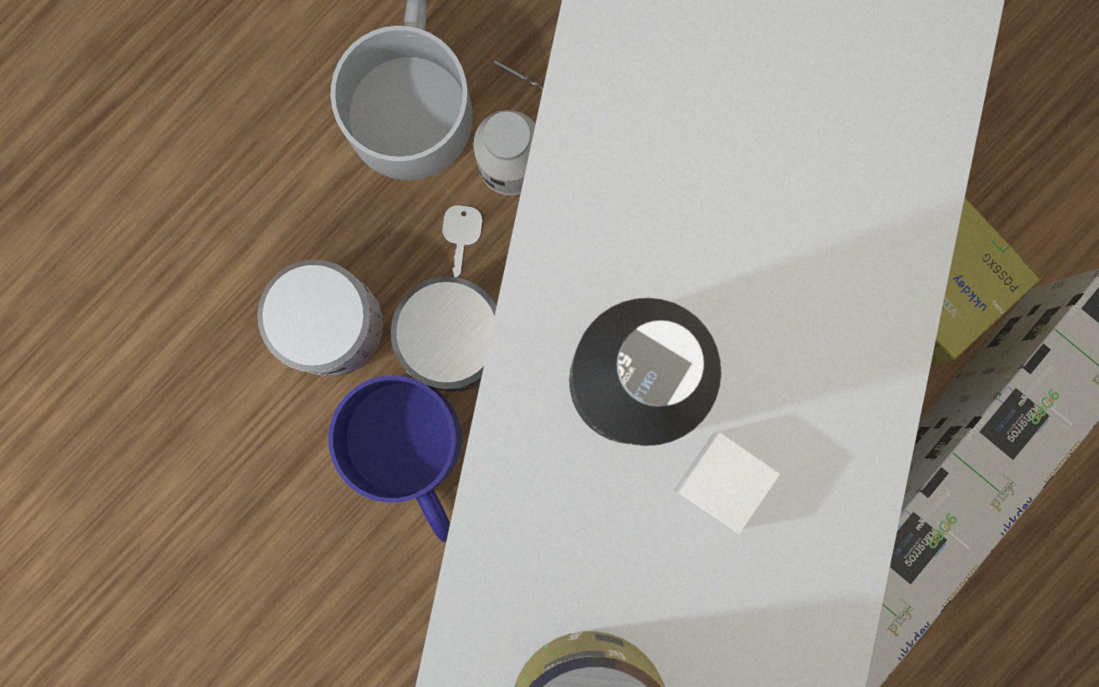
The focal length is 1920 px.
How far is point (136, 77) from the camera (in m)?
1.377
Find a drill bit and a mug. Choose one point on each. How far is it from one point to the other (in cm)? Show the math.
Drill bit: pixel (516, 73), depth ≈ 137.5 cm
Mug: pixel (403, 99), depth ≈ 137.3 cm
Gap across the image ≈ 8.3 cm
Depth gap = 137.5 − 137.3 = 0.2 cm
Straight-line distance = √(gap across the image² + depth gap²) = √(8.3² + 0.2²) = 8.3 cm
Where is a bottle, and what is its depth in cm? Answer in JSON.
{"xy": [504, 150], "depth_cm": 124.1}
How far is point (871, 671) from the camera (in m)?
1.171
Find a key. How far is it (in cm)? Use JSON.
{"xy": [461, 230], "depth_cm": 137.0}
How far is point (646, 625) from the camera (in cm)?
90.6
